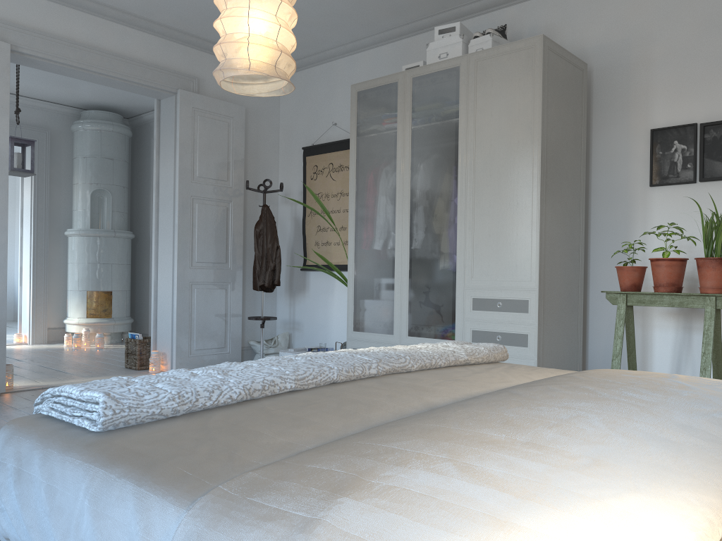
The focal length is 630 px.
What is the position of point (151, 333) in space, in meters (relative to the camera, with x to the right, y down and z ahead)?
(-1.79, 0.44, 5.36)

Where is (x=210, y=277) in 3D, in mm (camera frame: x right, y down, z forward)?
(-1289, -41, 5355)

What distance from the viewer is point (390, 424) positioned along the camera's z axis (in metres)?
1.02

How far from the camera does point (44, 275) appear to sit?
23.9 feet

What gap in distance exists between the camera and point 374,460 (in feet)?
2.76

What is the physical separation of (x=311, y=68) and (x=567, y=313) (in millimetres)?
3376

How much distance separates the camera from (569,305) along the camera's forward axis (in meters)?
3.74

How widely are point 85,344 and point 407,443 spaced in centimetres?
692

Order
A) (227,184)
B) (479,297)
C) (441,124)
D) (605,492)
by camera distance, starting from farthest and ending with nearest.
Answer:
(441,124) → (227,184) → (479,297) → (605,492)

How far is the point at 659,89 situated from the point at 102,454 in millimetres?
3763

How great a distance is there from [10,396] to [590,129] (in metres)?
4.18

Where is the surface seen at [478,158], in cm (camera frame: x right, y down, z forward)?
(69, -73, 369)

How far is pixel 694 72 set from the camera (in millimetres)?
3591

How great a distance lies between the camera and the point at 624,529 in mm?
634

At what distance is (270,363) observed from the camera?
4.97 ft

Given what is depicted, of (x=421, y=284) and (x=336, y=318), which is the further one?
(x=421, y=284)

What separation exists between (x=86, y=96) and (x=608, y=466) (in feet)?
24.5

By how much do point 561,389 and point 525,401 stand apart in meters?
0.13

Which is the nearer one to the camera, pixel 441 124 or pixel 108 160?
pixel 441 124

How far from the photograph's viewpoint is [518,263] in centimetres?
351

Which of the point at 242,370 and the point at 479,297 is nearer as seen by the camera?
the point at 242,370

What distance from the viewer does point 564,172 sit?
3662 mm

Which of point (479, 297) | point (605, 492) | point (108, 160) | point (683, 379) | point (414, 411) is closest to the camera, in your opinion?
point (605, 492)
